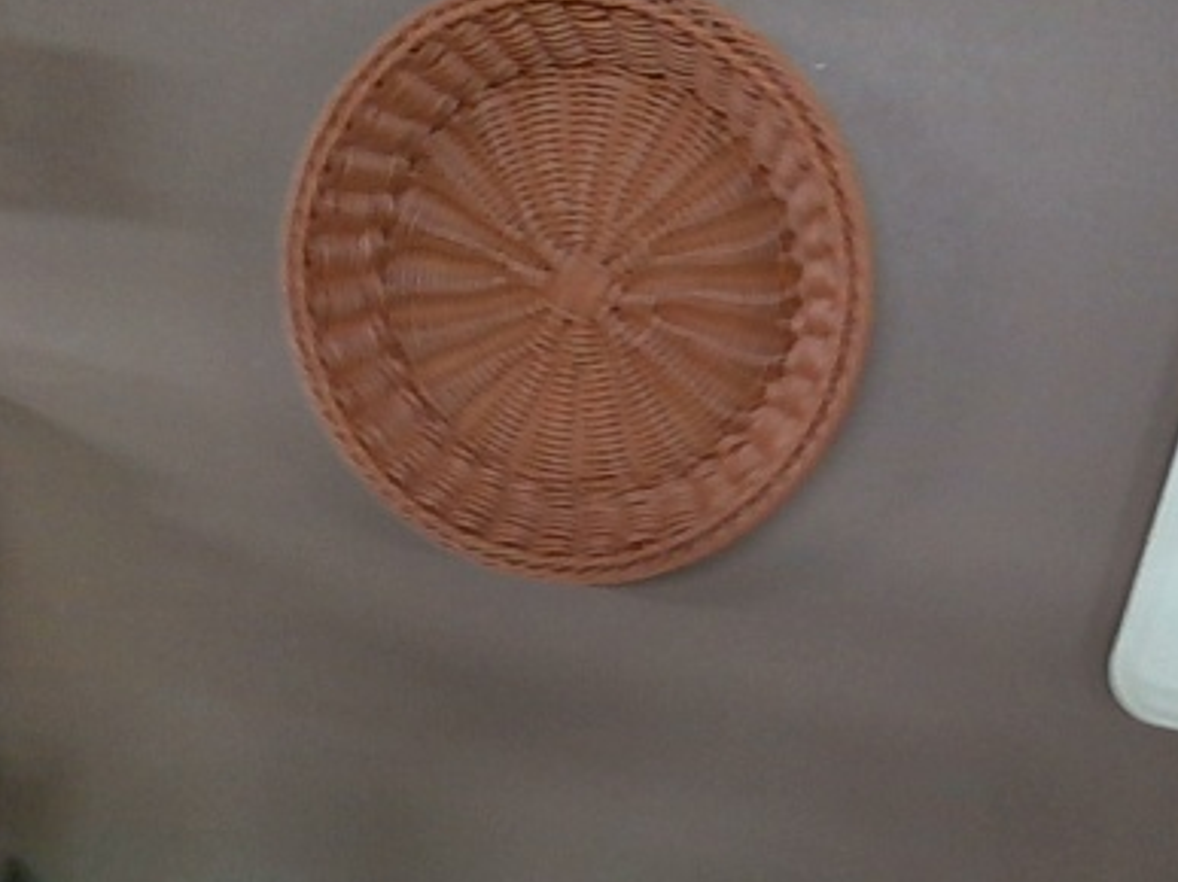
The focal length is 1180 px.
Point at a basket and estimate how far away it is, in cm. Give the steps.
Location: (579, 266)
Edge pixels: (287, 276), (869, 276)
Apparent size = 869 − 287 = 582 px
Real size ≈ 28.8 cm
Distance from the camera = focal length × real size ÷ apparent size = 1180 × 28.8 ÷ 582 = 58.4 cm
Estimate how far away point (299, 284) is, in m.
0.593
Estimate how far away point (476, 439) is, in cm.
64.1
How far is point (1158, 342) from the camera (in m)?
0.599
